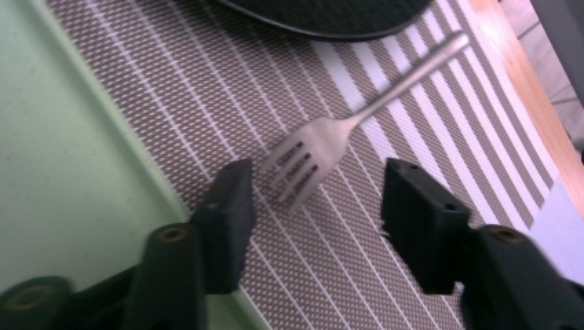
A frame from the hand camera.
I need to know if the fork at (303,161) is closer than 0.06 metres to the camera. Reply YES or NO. NO
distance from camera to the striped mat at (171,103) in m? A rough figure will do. The camera is 0.11 metres from the striped mat at (171,103).
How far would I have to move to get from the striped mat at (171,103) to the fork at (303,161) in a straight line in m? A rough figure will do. Roughly 0.06 metres in a straight line.
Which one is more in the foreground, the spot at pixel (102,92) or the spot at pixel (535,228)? I'd say the spot at pixel (102,92).
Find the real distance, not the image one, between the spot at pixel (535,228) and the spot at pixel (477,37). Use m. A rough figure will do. About 0.14 metres.
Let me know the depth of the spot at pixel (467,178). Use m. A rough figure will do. It's roughly 0.17 metres from the lens.
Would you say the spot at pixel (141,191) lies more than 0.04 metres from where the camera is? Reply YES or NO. YES
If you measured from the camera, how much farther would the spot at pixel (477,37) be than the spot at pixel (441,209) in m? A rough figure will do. The spot at pixel (477,37) sits 0.14 metres further back.
